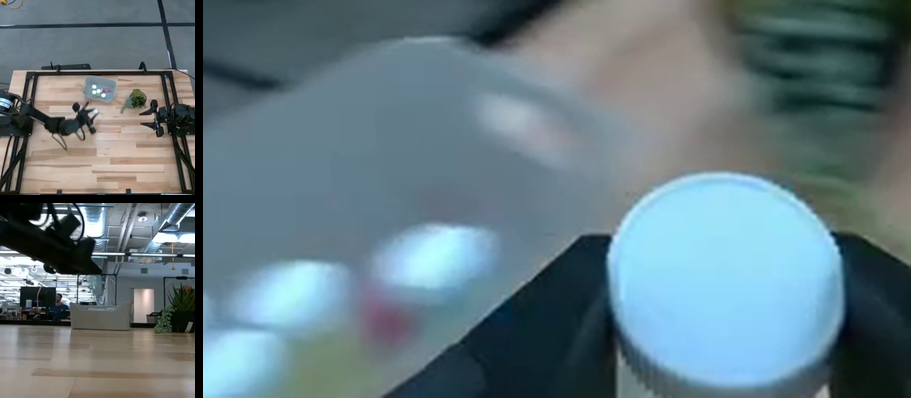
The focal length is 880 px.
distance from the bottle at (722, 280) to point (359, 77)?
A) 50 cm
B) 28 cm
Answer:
B
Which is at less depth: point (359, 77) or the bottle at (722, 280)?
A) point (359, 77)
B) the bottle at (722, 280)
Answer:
B
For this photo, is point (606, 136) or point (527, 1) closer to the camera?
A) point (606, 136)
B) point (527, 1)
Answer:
A
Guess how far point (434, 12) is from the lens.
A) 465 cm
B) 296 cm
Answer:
B
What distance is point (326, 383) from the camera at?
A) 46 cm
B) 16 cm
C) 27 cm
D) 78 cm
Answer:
C
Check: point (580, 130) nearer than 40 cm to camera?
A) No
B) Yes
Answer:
B
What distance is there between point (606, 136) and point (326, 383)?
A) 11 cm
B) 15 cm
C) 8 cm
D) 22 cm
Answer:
A
